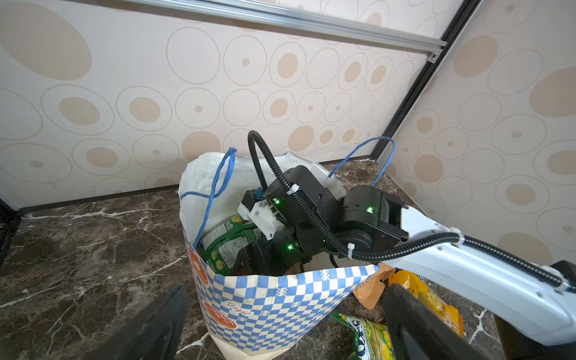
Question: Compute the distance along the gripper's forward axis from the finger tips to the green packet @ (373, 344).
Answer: 14.4 centimetres.

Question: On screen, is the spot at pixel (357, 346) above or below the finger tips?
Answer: Below.

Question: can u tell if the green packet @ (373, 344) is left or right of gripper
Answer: Right.

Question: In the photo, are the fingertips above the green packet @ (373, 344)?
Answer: Yes.

